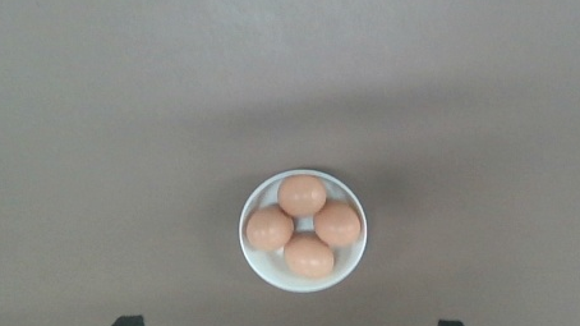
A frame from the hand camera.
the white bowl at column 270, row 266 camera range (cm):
47.9
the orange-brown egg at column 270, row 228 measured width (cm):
4.1
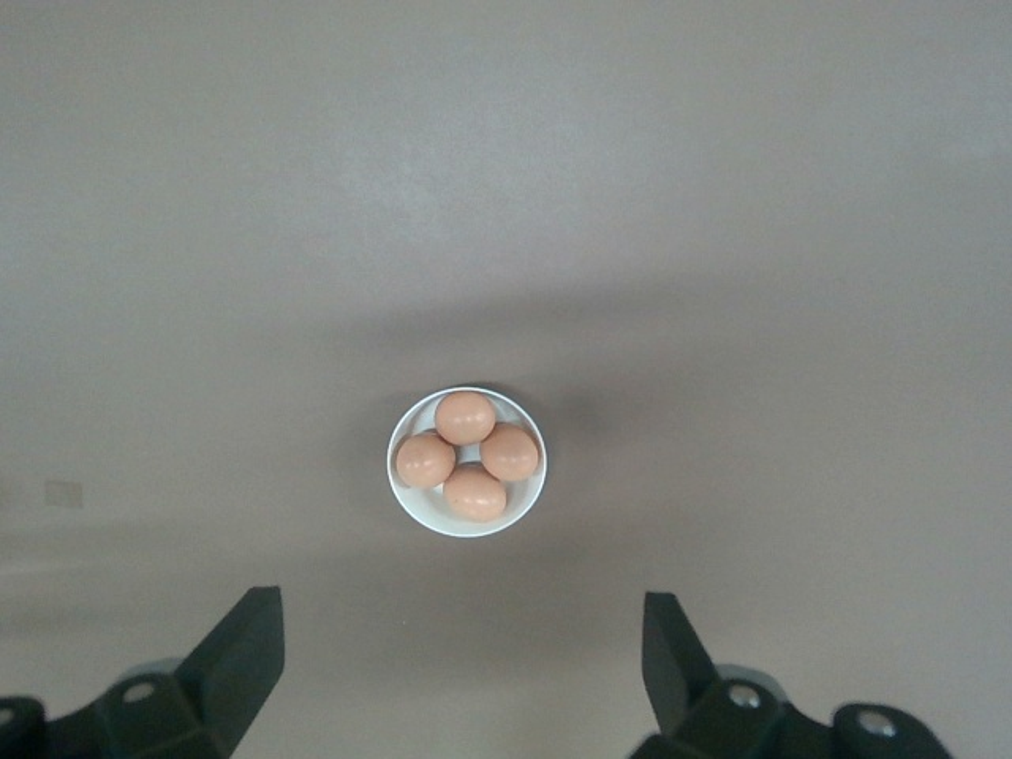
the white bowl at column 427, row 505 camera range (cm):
47.8
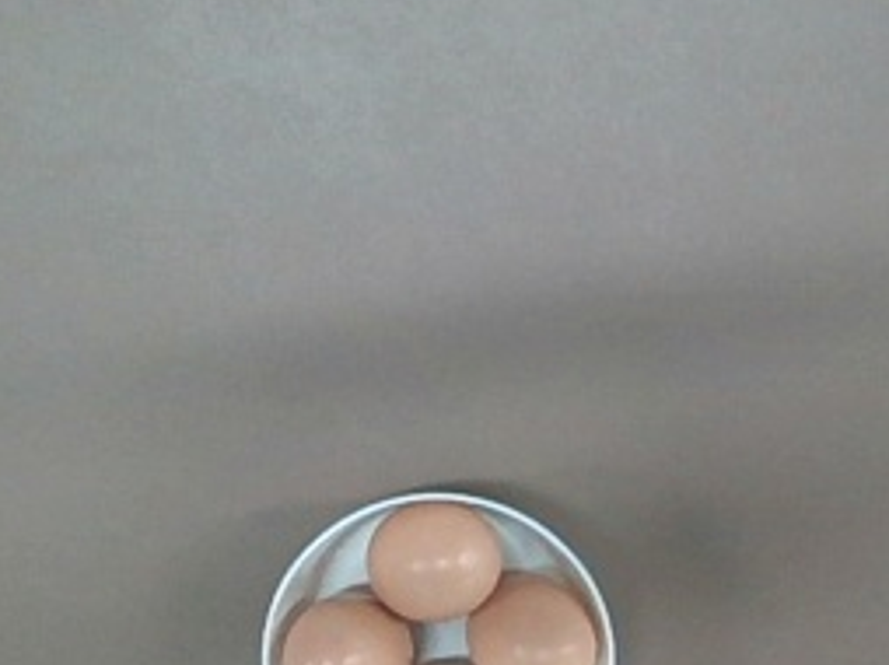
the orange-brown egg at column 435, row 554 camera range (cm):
45.3
